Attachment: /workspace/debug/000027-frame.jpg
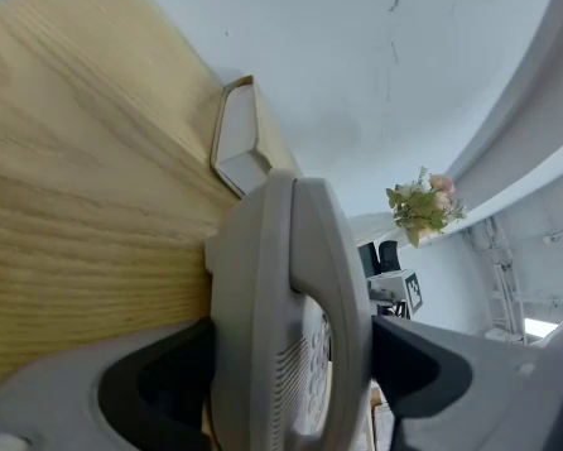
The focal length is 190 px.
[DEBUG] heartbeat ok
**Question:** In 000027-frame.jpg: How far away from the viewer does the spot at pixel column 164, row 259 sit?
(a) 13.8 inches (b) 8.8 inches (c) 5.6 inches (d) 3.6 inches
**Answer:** d

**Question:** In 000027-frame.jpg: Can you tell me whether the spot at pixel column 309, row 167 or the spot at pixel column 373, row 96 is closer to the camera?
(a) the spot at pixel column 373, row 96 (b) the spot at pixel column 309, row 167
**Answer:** a

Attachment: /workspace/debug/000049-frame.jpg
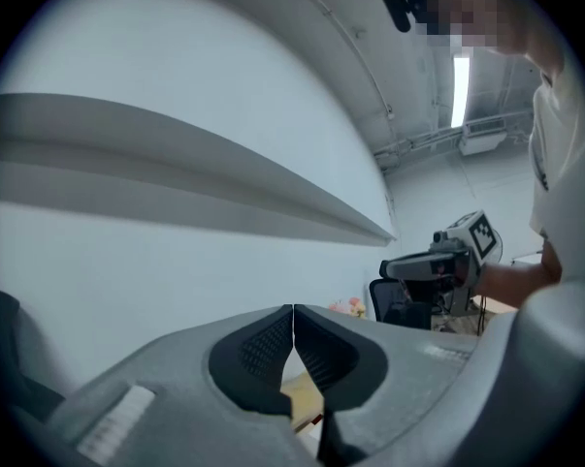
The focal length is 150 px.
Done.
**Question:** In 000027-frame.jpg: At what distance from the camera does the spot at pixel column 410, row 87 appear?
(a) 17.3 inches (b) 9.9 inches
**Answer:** b

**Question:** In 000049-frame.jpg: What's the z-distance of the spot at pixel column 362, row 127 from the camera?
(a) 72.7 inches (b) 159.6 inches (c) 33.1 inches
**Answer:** a

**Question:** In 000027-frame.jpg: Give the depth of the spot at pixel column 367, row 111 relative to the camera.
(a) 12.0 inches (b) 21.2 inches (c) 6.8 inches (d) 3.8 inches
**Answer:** a

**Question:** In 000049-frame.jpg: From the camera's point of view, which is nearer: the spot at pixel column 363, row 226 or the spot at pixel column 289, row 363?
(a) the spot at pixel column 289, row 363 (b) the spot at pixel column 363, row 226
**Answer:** a

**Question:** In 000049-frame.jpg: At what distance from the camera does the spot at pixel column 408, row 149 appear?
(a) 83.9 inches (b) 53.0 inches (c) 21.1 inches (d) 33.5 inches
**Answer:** a

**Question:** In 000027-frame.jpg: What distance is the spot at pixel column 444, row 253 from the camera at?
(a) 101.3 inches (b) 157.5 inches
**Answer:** a

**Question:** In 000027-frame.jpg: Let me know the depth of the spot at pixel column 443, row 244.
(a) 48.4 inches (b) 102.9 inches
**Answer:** b

